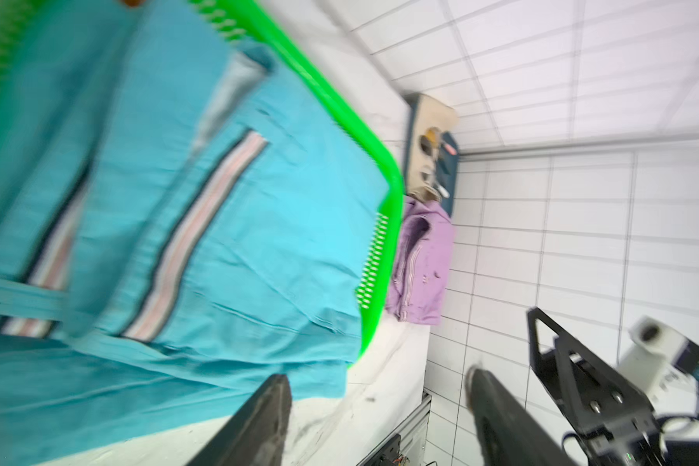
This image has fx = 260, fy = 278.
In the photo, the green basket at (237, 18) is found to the left of the gripper.
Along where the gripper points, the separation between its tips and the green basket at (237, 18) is 19.9 cm.
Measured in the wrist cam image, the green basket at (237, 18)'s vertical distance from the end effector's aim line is 13.7 cm up.
